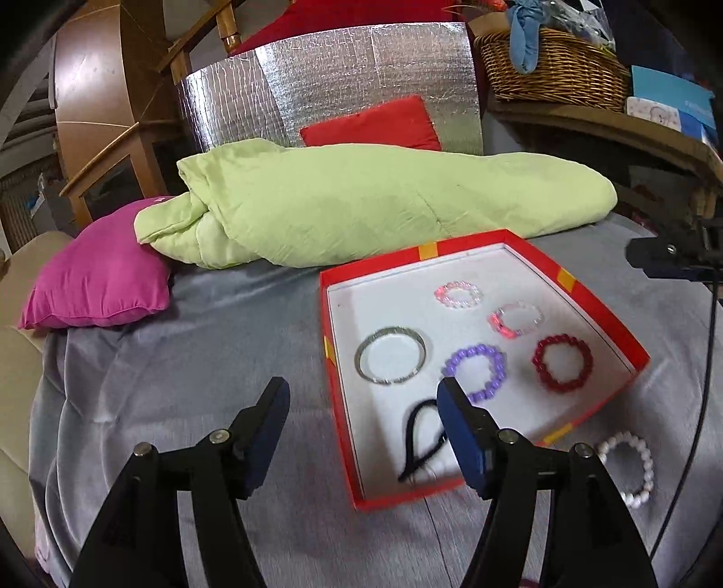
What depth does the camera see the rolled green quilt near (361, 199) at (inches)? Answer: Around 13.3 inches.
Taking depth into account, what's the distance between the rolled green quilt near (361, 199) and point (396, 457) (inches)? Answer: Around 11.6 inches.
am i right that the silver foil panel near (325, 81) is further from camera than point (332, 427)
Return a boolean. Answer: True
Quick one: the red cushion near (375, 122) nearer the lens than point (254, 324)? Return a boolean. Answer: False
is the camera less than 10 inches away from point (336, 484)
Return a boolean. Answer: True
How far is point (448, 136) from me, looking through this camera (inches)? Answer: Around 31.2 inches.
